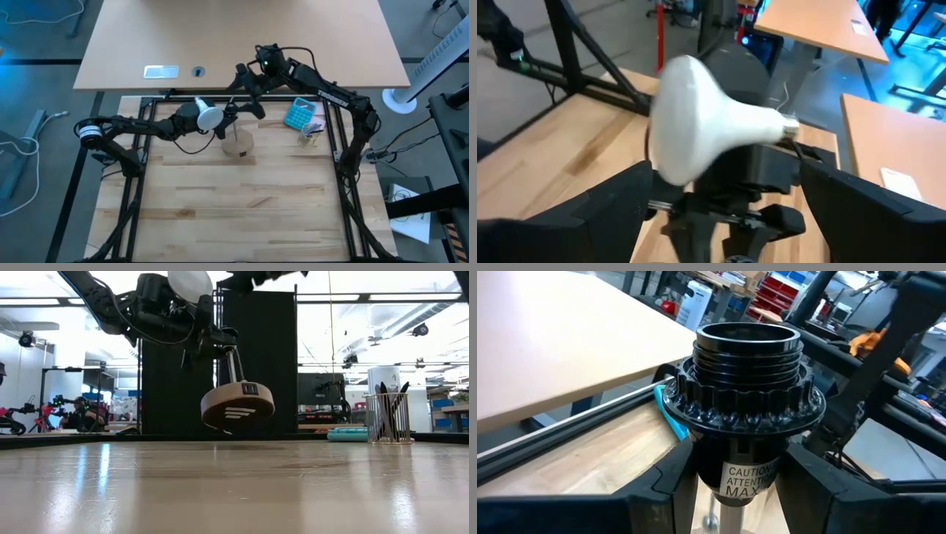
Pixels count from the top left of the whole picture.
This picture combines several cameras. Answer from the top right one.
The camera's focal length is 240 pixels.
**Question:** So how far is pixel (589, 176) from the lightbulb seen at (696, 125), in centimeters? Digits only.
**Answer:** 45.5

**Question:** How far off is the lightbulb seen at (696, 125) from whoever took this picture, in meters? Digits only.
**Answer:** 0.143

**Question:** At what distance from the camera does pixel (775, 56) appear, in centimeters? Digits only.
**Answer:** 233.9

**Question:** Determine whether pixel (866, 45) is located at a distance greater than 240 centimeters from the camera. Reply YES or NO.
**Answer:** NO

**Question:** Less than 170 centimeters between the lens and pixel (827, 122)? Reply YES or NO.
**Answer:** NO

